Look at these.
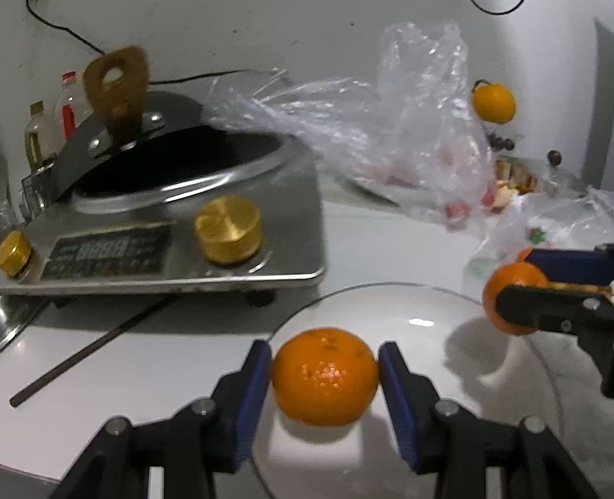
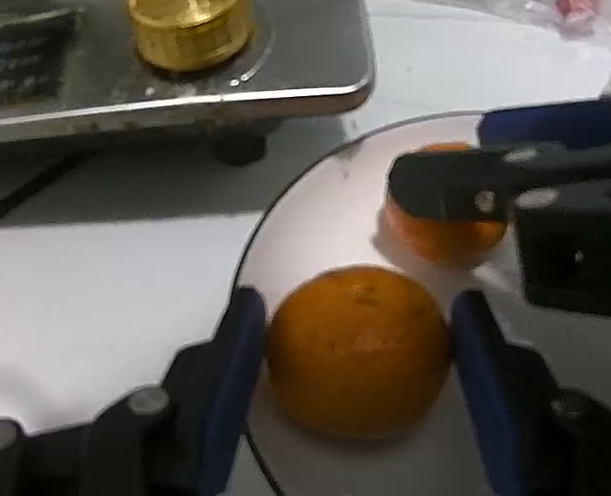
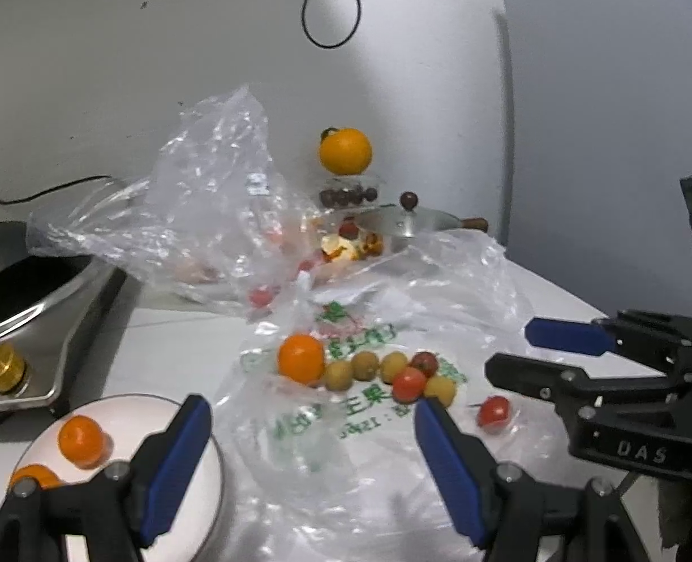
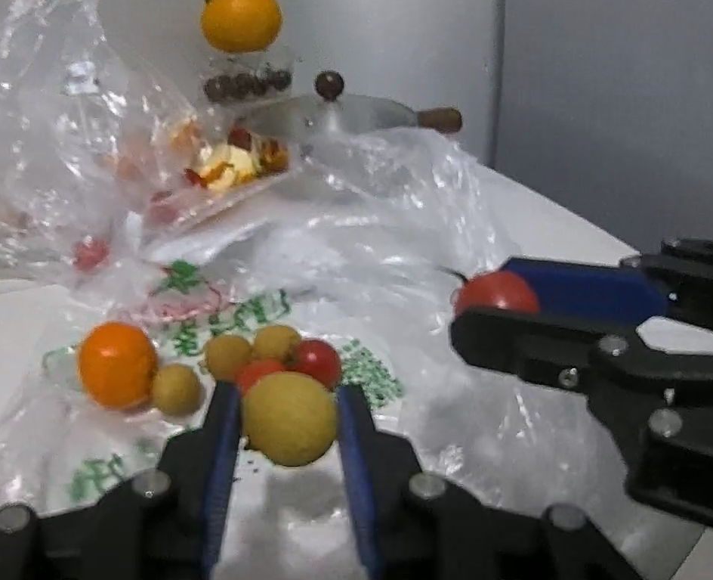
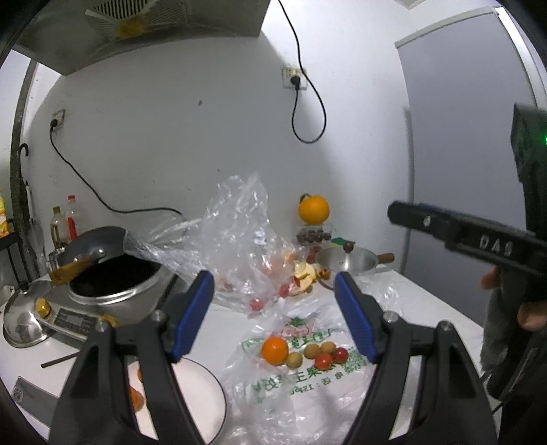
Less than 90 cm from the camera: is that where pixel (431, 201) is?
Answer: Yes
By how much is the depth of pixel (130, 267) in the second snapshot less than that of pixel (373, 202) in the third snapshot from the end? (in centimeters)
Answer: 45.6 cm
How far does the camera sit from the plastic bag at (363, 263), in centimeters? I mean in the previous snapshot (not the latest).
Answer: 29.1 cm
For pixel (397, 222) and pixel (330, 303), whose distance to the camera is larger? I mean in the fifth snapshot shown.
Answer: Pixel (330, 303)
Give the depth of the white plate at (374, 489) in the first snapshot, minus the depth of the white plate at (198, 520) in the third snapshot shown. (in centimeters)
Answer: -4.5 cm
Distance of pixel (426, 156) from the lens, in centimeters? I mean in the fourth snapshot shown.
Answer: 27.5 cm
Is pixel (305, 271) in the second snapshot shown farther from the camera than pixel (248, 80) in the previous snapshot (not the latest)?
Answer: No
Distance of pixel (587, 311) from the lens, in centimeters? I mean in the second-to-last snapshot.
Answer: 13.7 cm
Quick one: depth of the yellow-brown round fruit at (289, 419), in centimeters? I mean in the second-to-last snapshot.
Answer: 11.2 cm
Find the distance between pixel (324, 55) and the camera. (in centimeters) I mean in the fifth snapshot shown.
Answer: 63.0 cm
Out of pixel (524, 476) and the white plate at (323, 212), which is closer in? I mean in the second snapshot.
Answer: Pixel (524, 476)
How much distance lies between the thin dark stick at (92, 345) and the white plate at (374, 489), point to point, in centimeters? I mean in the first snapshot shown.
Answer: 23.2 cm
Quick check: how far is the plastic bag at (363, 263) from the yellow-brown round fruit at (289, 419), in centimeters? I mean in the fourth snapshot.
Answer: 18.7 cm
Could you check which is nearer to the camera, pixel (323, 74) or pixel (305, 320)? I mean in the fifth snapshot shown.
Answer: Pixel (305, 320)
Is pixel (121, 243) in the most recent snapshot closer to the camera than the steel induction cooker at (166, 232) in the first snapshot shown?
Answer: No
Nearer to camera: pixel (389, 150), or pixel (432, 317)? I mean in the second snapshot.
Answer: Pixel (432, 317)
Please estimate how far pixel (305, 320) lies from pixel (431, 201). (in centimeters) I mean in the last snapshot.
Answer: 54.3 cm
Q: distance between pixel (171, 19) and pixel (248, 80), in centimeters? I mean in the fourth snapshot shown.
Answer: 15.8 cm
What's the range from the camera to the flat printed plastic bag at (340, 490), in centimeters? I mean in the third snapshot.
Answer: 19.2 cm
